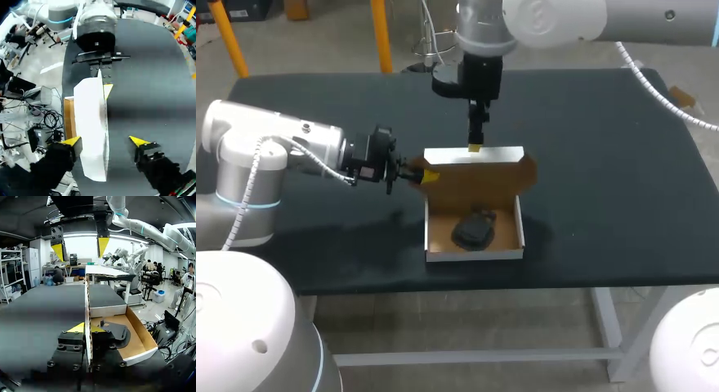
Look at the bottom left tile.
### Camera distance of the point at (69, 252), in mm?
4237 millimeters

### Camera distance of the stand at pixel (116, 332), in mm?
199 millimeters

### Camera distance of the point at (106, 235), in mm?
115 millimeters

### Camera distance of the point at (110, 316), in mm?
292 millimeters

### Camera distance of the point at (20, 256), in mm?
2130 millimeters

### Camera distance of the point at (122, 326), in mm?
214 millimeters

